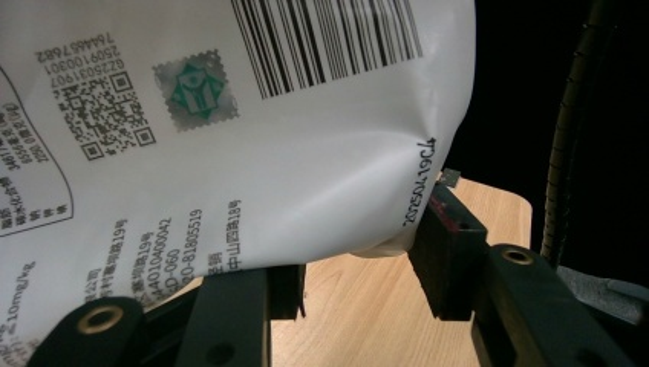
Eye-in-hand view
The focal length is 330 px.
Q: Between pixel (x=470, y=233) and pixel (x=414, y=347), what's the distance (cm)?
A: approx. 16.6 centimetres
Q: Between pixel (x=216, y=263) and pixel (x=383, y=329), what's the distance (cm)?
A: approx. 18.2 centimetres
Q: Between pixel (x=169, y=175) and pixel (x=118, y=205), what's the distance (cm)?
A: approx. 1.2 centimetres
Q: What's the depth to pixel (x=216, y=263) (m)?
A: approx. 0.063 metres
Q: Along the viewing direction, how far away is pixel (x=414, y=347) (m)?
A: approx. 0.205 metres
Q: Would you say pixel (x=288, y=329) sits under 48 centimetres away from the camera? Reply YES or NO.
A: YES
